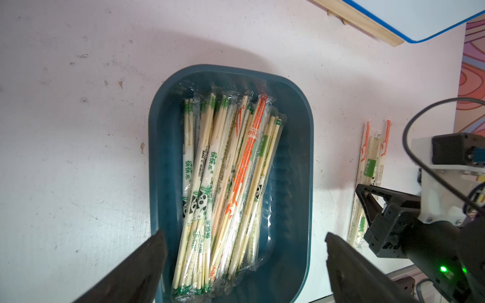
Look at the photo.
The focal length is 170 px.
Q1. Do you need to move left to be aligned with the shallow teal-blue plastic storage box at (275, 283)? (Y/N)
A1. N

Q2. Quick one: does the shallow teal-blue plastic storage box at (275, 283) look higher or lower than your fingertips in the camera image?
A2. lower

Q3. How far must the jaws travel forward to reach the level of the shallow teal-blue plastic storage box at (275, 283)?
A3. 58 millimetres

